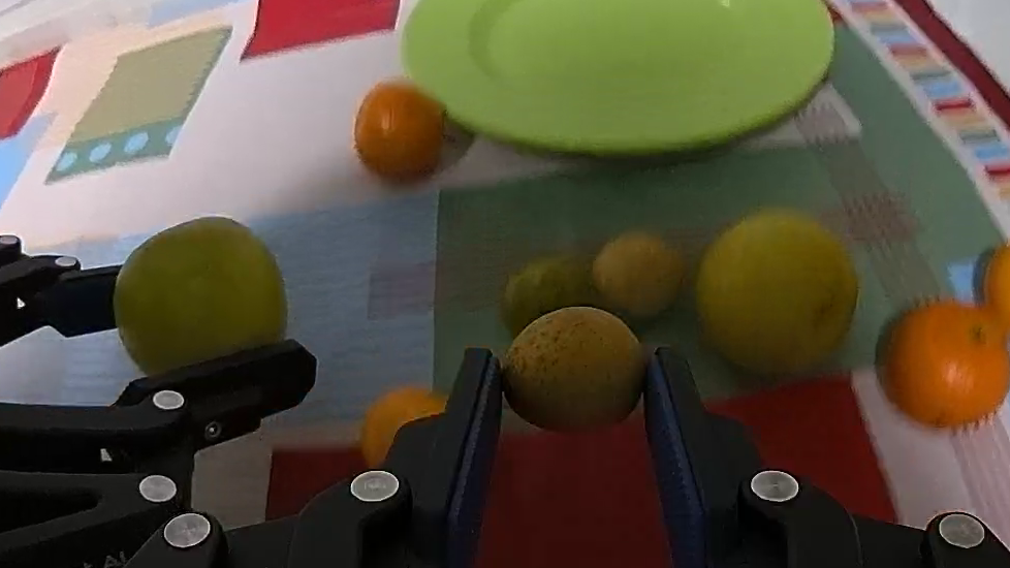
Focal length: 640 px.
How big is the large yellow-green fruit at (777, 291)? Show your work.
Actual size ≈ 4.7 cm
Endpoints: (777, 211), (777, 374)
Apparent size = 374 − 211 = 163 px
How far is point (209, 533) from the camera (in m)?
0.062
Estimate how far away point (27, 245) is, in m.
0.255
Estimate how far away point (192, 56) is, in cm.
36.8
